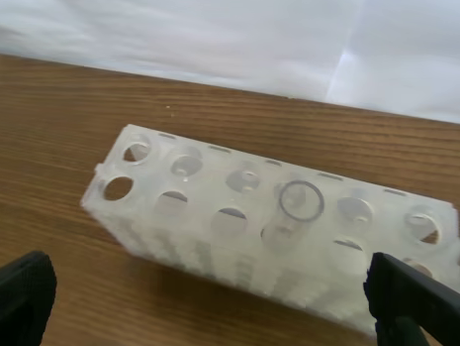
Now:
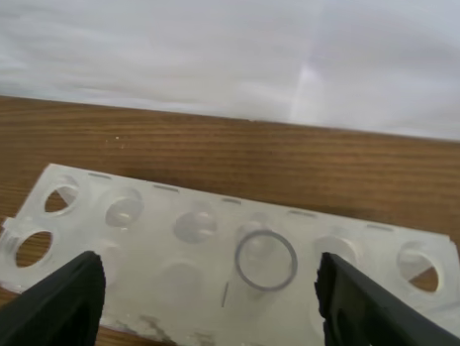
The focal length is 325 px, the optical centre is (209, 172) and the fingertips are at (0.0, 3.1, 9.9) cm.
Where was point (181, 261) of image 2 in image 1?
[231, 205]
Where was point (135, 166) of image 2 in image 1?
[183, 132]
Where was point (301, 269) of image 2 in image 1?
[326, 210]
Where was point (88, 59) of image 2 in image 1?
[147, 35]
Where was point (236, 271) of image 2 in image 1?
[279, 206]
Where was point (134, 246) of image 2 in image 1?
[193, 192]
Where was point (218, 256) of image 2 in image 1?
[260, 203]
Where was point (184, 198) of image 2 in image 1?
[234, 158]
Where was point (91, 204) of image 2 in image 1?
[160, 158]
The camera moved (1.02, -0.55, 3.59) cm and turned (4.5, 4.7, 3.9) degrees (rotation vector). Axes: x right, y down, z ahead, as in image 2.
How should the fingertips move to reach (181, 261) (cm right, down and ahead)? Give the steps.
Match in image 1: (231, 205)
Lens distortion: small
Without the rotation = (231, 205) rotated by (-4.5, -4.7, -3.9) degrees = (207, 230)
Disparity in y = 230 - 261 = -31 px
Pixels from centre = 230 - 172 = 58 px
Depth = (focal length * move down - pixels from centre * move ahead) / disparity = (325 * (-0.55) - 58 * 3.59) / (-31) = (-178.75 - 208.22) / (-31) = -386.97 / (-31) = 12.5 cm
Right of the camera = (x - centre x) * depth / focal length = (181 - 209) * 12.5 / 325 = -1.1 cm
Down from the camera = (y - centre y) * depth / focal length = (261 - 172) * 12.5 / 325 = 3.4 cm
Offset = (right, down, depth) - fingertips = (-1.1, 3.4, 12.5) - (0.0, 3.1, 9.9) = (-1.1, 0.3, 2.6) cm
Is that point where the fingertips would close? no
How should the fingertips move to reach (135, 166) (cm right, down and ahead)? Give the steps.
Match in image 1: (183, 132)
Lens distortion: small
Without the rotation = (183, 132) rotated by (-4.5, -4.7, -3.9) degrees = (154, 160)
Disparity in x = 154 - 135 = 19 px
Pixels from centre = 154 - 209 = -55 px
Depth = (focal length * move right - pixels from centre * move ahead) / disparity = (325 * 1.02 - (-55) * 3.59) / 19 = (331.5 - (-197.45)) / 19 = 528.95 / 19 = 27.8 cm
Right of the camera = (x - centre x) * depth / focal length = (135 - 209) * 27.8 / 325 = -6.3 cm
Down from the camera = (y - centre y) * depth / focal length = (166 - 172) * 27.8 / 325 = -0.5 cm
Offset = (right, down, depth) - fingertips = (-6.3, -0.5, 27.8) - (0.0, 3.1, 9.9) = (-6.3, -3.6, 17.9) cm
Is that point where the fingertips would close? no
